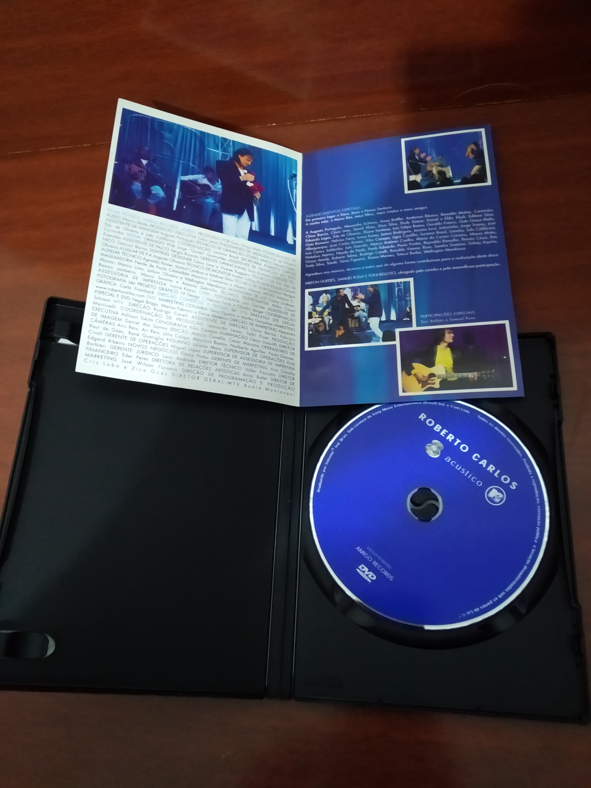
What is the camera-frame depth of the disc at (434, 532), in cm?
30.5
